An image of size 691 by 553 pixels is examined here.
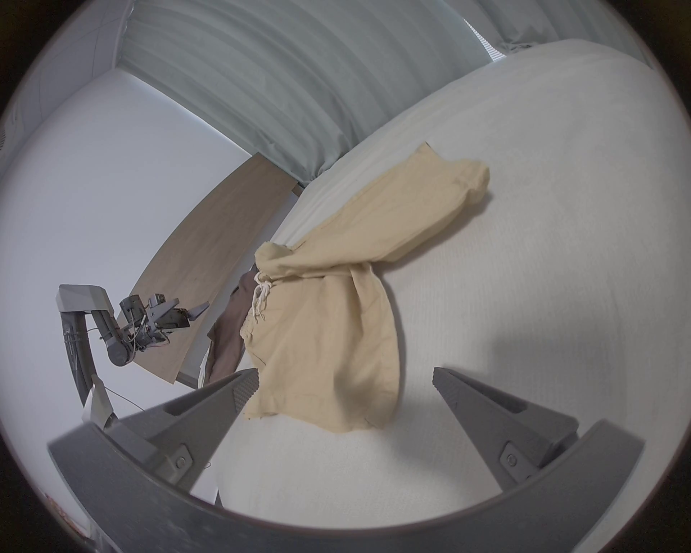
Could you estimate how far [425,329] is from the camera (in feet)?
0.400

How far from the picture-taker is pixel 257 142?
1.091 metres

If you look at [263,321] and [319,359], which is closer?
[319,359]

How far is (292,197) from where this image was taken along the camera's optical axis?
50.75 inches

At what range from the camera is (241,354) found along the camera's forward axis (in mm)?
384

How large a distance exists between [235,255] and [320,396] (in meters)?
1.016

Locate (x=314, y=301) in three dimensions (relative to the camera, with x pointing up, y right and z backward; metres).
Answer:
(-0.031, -0.038, -0.226)

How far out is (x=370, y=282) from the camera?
0.181 meters

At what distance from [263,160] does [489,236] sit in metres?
1.516

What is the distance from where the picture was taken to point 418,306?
0.449 ft

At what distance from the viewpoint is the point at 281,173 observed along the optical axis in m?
1.245

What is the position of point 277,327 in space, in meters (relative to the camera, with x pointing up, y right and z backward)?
(-0.084, -0.111, -0.291)

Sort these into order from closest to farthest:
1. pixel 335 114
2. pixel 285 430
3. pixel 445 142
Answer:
pixel 285 430, pixel 445 142, pixel 335 114

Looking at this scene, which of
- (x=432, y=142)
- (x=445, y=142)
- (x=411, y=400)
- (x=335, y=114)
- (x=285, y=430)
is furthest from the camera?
(x=335, y=114)

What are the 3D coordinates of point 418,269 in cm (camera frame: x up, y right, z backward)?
(0.6, 6.4, -15.7)

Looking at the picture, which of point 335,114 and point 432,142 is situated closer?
point 432,142

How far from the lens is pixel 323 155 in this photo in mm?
1116

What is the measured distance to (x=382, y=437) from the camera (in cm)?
9.7

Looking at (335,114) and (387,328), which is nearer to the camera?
(387,328)

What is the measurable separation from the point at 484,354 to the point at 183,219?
1245mm

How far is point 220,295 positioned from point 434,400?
3.422 feet

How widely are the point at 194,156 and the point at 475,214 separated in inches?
61.07

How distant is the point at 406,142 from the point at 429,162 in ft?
0.681
